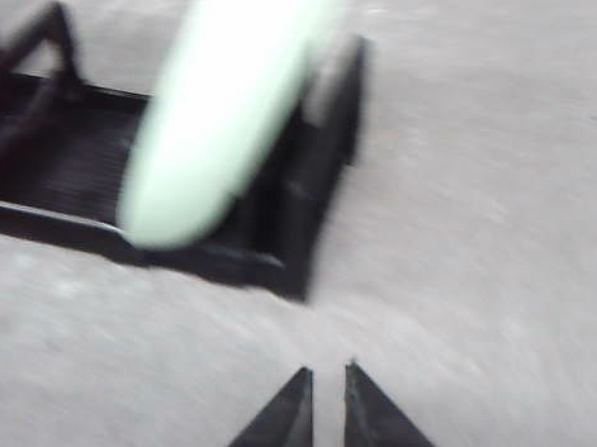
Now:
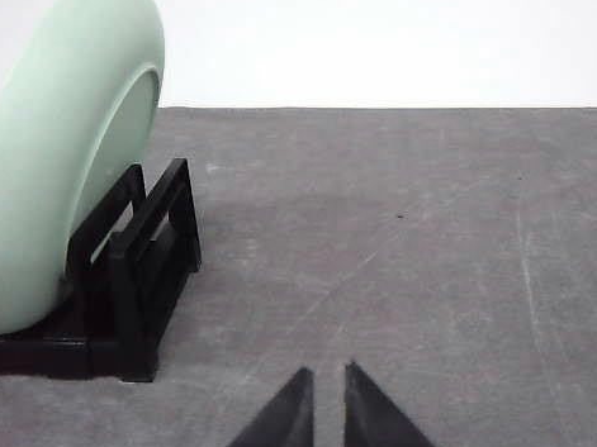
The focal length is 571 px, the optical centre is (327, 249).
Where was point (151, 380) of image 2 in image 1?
[304, 302]
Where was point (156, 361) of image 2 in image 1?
[309, 278]
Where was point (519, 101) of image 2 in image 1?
out of view
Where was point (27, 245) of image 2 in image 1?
[203, 184]
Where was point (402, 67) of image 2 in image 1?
out of view
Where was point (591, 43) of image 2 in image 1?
out of view
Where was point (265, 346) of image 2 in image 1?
[427, 282]
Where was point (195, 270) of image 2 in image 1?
[350, 162]
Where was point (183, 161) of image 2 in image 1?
[361, 39]
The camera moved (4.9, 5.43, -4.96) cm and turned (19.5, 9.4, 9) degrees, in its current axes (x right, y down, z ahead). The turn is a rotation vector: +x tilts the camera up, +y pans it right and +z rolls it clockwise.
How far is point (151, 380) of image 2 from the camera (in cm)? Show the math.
Match in image 1: (304, 302)
Lens distortion: small
Without the rotation = (304, 302) rotated by (-19.5, -9.4, -9) degrees = (227, 527)
Shift in y = 527 - 380 = 147 px
Pixels from centre = 527 - 249 = 278 px
Depth = (focal length × move down - pixels from centre × move ahead) / shift = (571 × 5.43 - 278 × (-4.96)) / 147 = (3100.53 - (-1378.88)) / 147 = 4479.41 / 147 = 30.5 cm
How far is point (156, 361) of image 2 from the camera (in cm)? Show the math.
Match in image 1: (309, 278)
Lens distortion: small
Without the rotation = (309, 278) rotated by (-19.5, -9.4, -9) degrees = (230, 497)
Shift in y = 497 - 361 = 136 px
Pixels from centre = 497 - 249 = 248 px
Depth = (focal length × move down - pixels from centre × move ahead) / shift = (571 × 5.43 - 248 × (-4.96)) / 136 = (3100.53 - (-1230.08)) / 136 = 4330.61 / 136 = 31.8 cm
